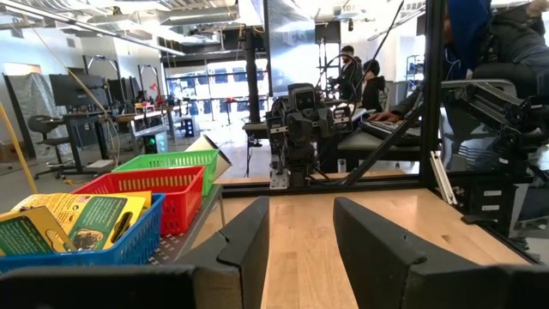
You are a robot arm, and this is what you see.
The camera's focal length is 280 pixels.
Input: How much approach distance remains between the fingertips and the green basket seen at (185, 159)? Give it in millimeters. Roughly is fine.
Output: 379
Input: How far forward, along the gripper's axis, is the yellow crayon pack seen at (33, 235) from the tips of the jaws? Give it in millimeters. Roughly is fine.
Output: 88
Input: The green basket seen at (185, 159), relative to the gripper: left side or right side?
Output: left
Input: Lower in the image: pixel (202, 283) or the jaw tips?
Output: pixel (202, 283)
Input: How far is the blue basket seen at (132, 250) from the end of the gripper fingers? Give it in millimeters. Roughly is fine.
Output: 204
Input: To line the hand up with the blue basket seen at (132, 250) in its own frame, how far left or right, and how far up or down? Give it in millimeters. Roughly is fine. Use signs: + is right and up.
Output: -139, -106
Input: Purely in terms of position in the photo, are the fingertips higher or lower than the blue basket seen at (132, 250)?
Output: higher
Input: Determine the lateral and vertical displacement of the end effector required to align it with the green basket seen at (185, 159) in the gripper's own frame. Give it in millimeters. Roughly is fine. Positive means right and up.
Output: -178, -121
